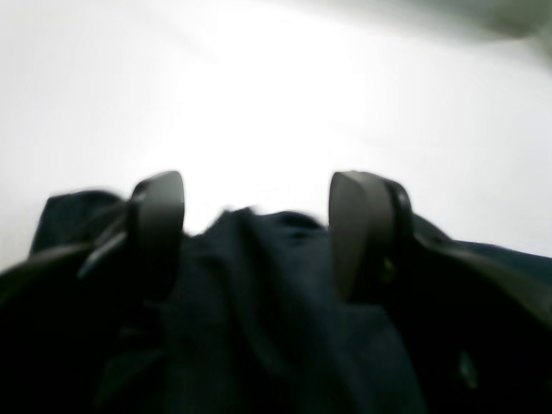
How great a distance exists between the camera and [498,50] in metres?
0.53

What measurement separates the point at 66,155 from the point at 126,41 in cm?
16.2

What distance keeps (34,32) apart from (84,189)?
0.672 ft

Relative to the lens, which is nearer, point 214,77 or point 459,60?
point 214,77

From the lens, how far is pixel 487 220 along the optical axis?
0.985ft

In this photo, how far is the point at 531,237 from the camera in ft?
1.00

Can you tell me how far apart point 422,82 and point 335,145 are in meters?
0.20

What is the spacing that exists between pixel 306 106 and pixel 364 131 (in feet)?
0.21

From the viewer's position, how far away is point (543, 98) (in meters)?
0.47

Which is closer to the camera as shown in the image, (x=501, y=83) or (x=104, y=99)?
(x=104, y=99)

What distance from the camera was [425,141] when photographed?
0.34 m

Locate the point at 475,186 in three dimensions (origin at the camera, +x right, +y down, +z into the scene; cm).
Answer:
(19.9, -2.1, 32.3)

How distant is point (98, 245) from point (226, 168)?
0.623ft

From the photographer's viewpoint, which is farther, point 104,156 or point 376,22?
point 376,22

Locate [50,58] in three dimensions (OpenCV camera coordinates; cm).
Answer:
(-20.8, -13.6, 27.6)

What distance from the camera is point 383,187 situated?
0.09 meters

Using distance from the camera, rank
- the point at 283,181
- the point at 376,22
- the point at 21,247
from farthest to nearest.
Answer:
the point at 376,22
the point at 283,181
the point at 21,247

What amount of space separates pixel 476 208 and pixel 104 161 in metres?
0.33

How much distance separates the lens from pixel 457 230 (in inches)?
11.14

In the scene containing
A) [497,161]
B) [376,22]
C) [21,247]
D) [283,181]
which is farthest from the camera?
[376,22]

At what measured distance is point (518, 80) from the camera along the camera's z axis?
0.48 meters

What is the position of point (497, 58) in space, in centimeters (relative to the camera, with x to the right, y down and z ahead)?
(34.8, -23.3, 50.7)

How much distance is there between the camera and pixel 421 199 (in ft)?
0.96
